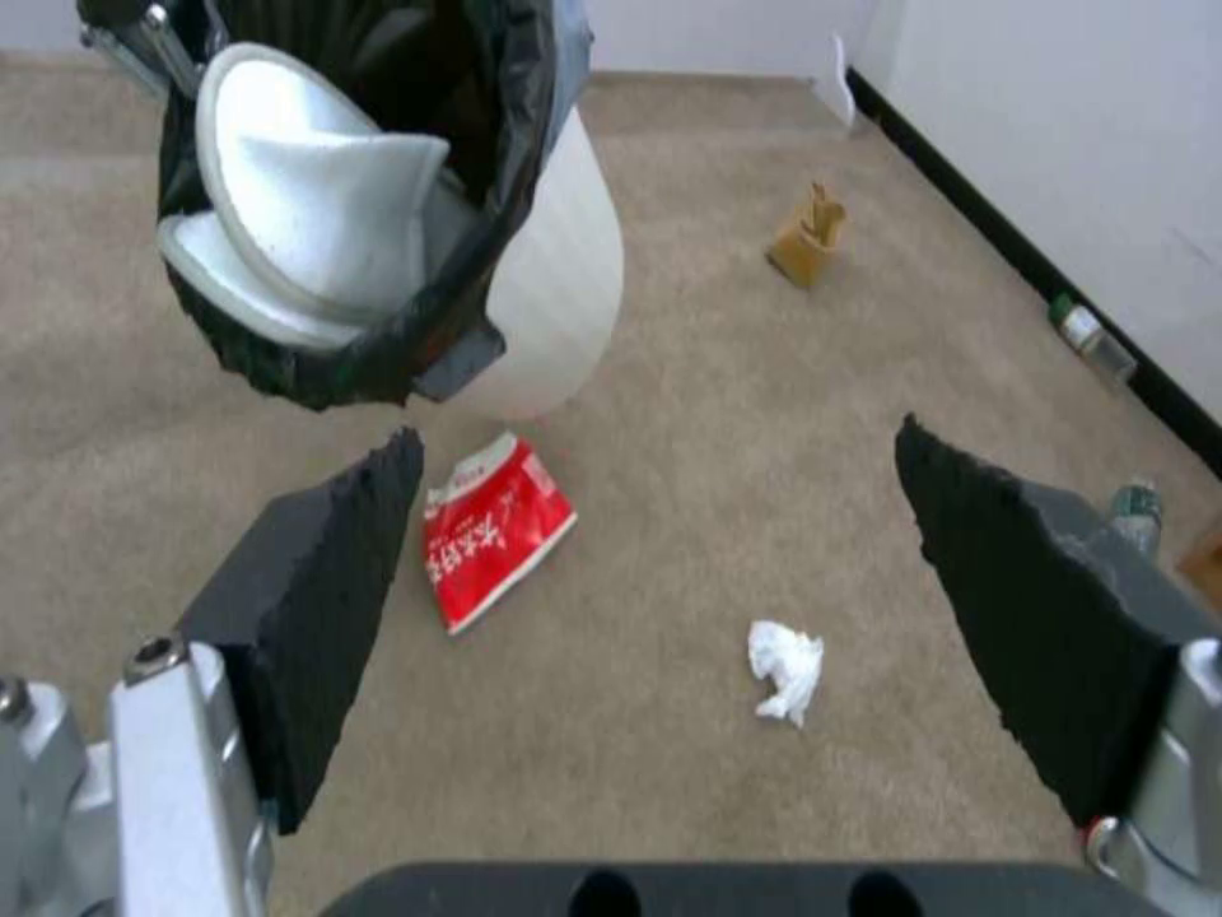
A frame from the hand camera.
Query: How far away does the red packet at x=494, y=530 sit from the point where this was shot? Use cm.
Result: 61.1 cm
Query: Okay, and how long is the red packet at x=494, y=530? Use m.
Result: 0.150 m
